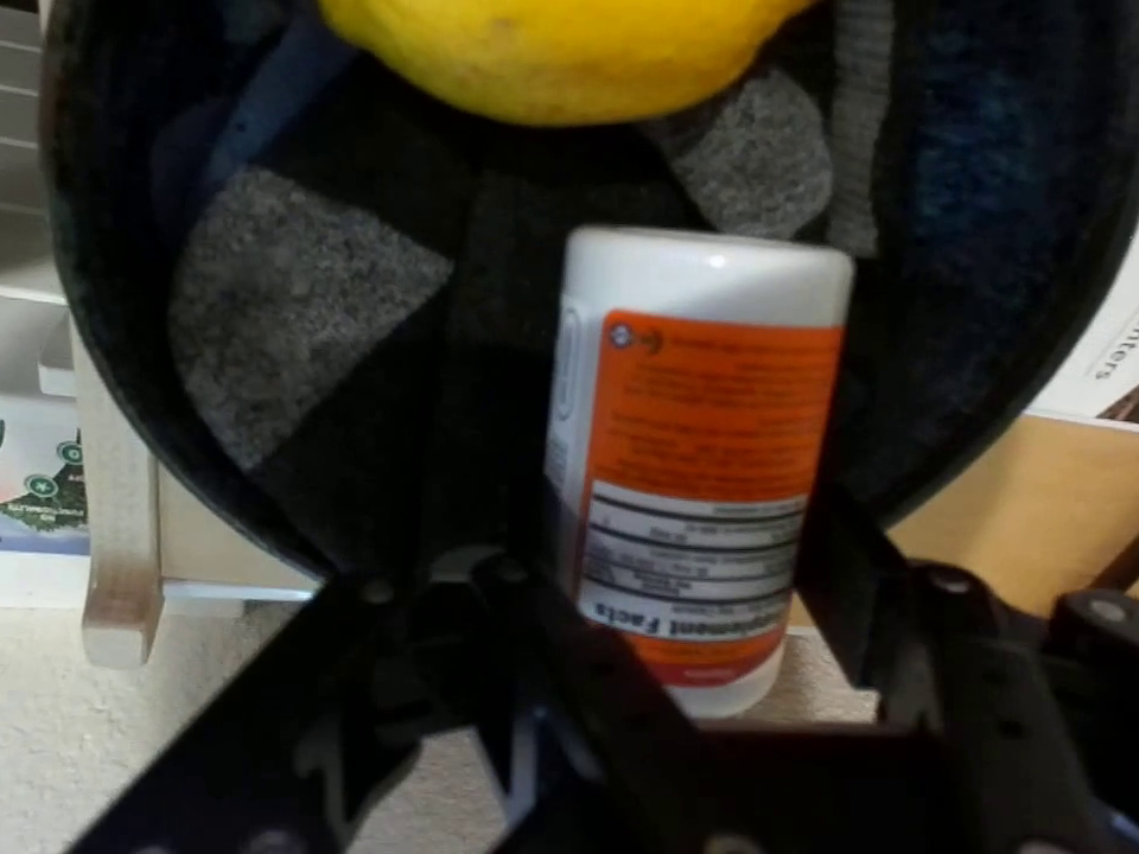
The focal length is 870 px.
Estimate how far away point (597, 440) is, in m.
0.150
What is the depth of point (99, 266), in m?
0.148
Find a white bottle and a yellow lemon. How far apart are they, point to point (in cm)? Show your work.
White bottle: pixel (698, 312), depth: about 13.7 cm
Yellow lemon: pixel (523, 61), depth: about 12.2 cm
Gap in the image plane: about 4.3 cm
Depth gap = 13.7 - 12.2 = 1.5 cm
Distance = sqrt(gap in the image plane^2 + depth gap^2) = sqrt(4.3^2 + 1.5^2) = 4.6 cm
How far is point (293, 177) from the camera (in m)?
0.170
